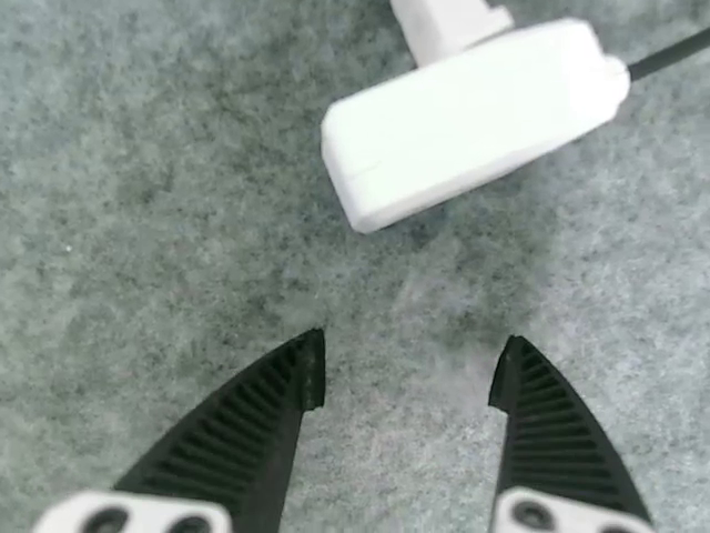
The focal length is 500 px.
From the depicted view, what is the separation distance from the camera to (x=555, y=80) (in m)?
0.082

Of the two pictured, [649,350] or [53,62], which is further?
[649,350]

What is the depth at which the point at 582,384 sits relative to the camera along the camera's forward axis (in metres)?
0.134

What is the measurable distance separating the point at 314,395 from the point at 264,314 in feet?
0.083

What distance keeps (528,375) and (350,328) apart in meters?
0.044

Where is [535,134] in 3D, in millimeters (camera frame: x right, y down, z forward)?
(27, -21, 82)

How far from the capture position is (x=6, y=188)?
11.6 cm

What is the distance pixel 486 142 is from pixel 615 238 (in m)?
0.060

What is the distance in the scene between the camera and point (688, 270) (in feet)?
0.410

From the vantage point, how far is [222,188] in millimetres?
117

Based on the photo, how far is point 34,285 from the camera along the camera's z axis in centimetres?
12.3

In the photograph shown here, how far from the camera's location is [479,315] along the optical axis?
0.127 metres

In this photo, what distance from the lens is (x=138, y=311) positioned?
0.125 metres

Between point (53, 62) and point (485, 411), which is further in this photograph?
point (485, 411)

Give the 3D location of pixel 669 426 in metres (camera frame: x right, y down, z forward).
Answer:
(0.083, 0.044, 0.138)

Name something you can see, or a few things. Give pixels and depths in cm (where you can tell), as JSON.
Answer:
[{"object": "black cord", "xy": [666, 57]}, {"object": "white block", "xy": [473, 112], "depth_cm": 8.1}]

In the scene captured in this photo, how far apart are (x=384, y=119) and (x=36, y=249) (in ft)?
0.305
